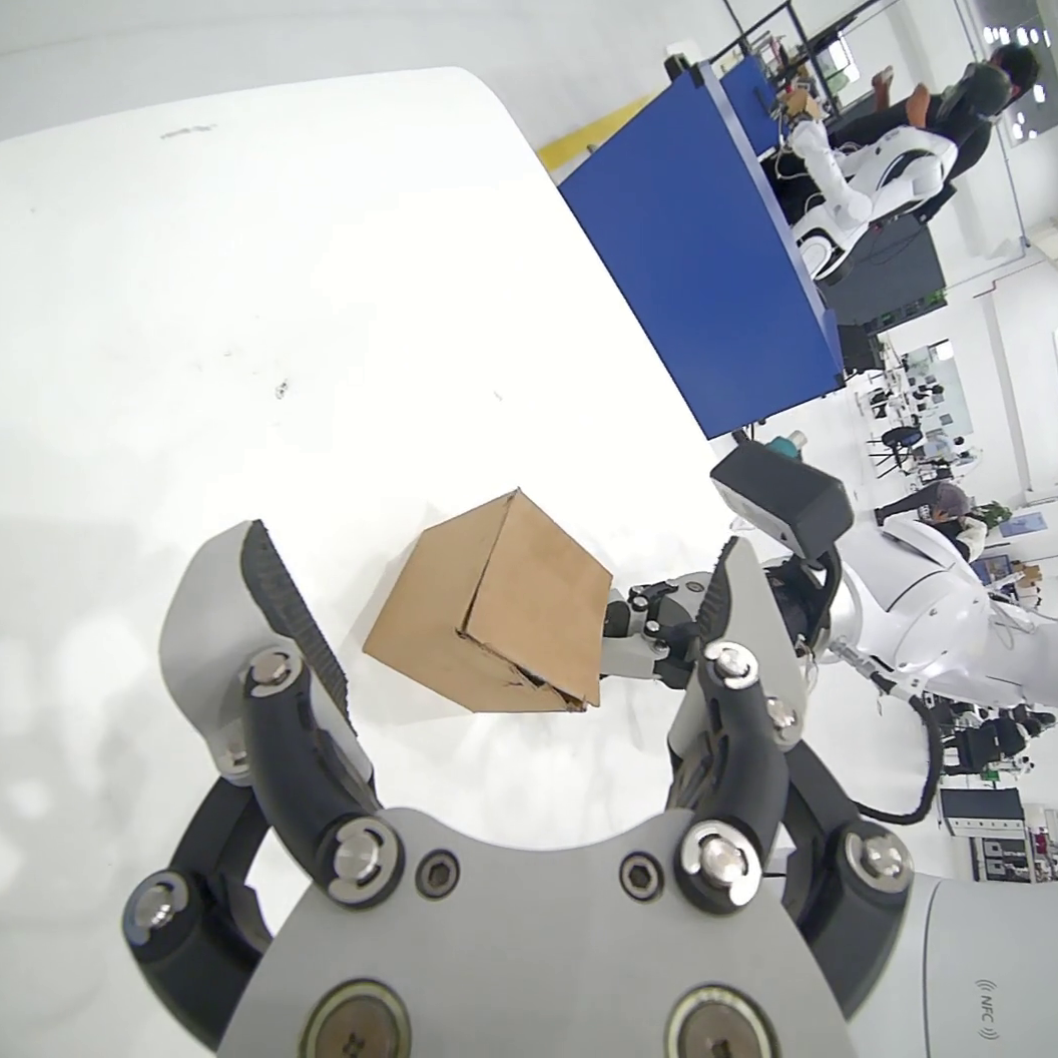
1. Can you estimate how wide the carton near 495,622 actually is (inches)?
About 4.6 inches
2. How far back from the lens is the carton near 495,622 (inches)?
About 7.9 inches
